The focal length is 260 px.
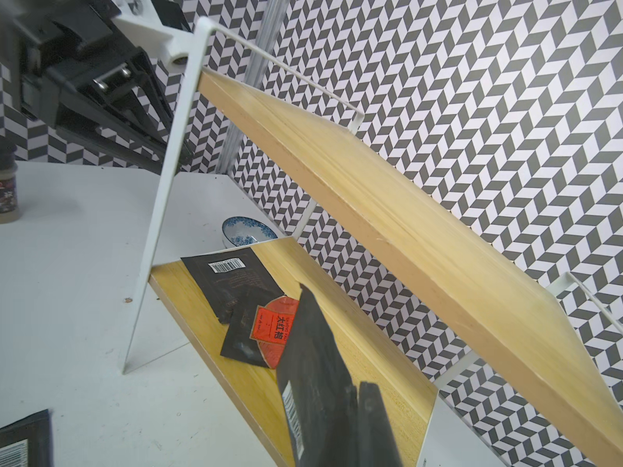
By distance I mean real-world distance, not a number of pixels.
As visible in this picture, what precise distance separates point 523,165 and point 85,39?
0.564 metres

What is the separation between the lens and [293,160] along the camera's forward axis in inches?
5.65

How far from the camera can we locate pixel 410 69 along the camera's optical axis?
1.647 ft

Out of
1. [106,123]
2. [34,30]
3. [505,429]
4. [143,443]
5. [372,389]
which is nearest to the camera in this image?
[372,389]

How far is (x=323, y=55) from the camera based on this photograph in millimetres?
606

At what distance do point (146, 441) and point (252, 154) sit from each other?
65.7cm

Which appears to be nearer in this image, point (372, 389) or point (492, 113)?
point (372, 389)

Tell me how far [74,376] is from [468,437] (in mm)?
661

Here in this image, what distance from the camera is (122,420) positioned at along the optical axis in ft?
0.996

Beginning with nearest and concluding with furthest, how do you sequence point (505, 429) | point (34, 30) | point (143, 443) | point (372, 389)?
1. point (372, 389)
2. point (34, 30)
3. point (143, 443)
4. point (505, 429)

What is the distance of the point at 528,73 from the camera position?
15.77 inches

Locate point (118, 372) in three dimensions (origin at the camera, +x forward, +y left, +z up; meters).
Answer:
(0.336, 0.229, -0.156)

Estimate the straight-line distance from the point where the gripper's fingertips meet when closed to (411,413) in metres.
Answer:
0.222

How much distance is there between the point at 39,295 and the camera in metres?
0.370

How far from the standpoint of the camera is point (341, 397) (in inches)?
3.18

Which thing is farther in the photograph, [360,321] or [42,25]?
[360,321]

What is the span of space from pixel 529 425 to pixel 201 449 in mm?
569

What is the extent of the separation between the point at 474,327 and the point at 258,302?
0.216 metres

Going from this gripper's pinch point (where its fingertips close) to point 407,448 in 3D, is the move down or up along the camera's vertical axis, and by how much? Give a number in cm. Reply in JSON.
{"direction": "down", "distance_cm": 13.1}

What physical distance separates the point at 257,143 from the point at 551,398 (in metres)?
0.175

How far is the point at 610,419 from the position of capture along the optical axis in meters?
0.092

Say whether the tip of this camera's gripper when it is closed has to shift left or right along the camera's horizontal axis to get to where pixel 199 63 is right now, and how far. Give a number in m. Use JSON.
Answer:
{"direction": "left", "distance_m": 0.081}

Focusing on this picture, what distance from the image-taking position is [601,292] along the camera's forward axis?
0.371 meters

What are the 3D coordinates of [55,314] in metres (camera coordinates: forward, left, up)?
(0.359, 0.313, -0.095)

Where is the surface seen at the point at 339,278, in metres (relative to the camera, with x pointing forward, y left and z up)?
(0.644, -0.075, -0.106)

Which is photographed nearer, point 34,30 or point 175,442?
point 34,30

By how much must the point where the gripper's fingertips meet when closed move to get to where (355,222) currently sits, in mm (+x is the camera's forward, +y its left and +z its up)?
(36, -7, 59)
